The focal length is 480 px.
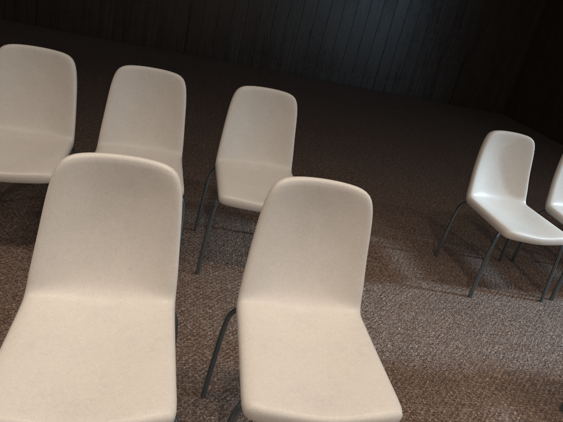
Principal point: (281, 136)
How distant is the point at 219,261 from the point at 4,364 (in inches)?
57.4

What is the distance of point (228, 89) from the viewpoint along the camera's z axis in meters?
6.05

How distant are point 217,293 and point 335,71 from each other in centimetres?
611

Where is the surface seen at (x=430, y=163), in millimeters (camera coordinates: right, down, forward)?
(1560, 282, 5054)

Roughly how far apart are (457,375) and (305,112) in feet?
12.9

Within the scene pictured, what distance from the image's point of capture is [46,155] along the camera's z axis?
226 cm

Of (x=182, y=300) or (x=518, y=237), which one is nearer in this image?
(x=182, y=300)

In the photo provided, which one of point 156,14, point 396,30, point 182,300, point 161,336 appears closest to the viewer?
point 161,336

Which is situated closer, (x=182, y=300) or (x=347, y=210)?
(x=347, y=210)

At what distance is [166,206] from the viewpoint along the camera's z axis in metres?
1.47

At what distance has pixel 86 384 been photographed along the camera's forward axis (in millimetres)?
1193

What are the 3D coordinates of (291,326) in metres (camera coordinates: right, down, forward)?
(0.03, 0.61, 1.56)

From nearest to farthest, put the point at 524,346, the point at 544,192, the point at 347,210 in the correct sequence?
the point at 347,210
the point at 524,346
the point at 544,192

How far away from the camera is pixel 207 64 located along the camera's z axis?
716 cm

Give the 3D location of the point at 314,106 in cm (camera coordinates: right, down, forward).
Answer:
(42, -39, 624)

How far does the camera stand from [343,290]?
5.49ft

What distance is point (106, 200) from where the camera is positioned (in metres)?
1.46

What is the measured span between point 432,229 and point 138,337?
2.67 meters

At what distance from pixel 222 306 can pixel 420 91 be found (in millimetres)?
6928

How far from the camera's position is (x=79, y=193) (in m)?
1.42

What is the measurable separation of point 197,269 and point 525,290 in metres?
2.07

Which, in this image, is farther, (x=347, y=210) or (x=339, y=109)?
(x=339, y=109)

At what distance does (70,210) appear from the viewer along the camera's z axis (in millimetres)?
1418
